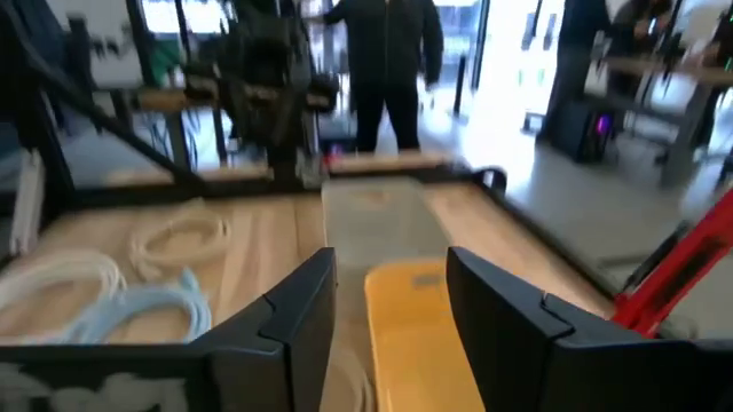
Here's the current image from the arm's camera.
You're looking through the wrist camera. How would you move to aim straight at the orange bin at <414, 309>? In m, please.
0.040 meters to the right and 0.179 meters down.

What's the forward offset of the orange bin at <414, 309> from the fingertips along the tool axis? In m, please.
0.227 meters.

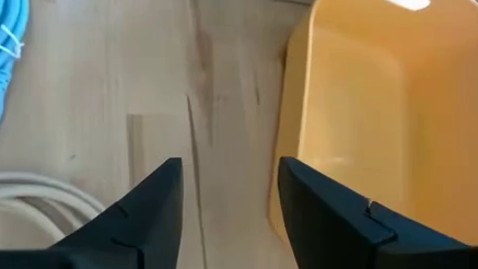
What's the forward offset of the orange bin at <404, 118> from the fingertips along the tool axis? In m, please.
0.186 meters.

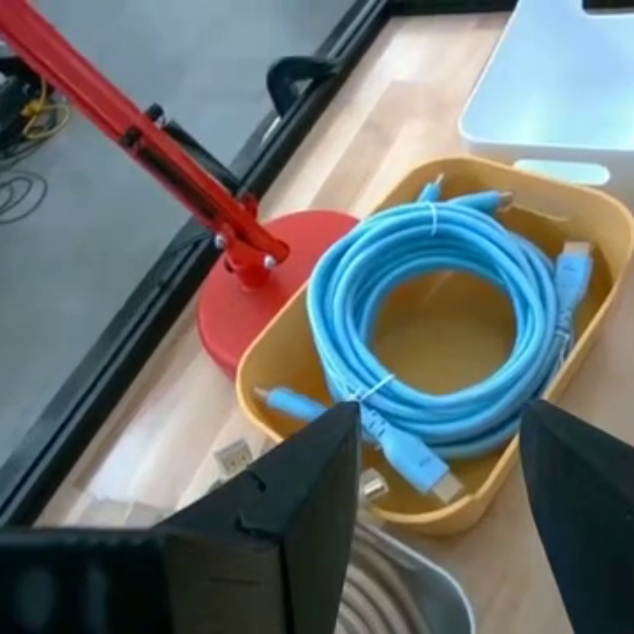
What's the forward offset of the yellow bin at <589, 280> from the fingertips along the tool axis? In m, please.
0.214 meters.

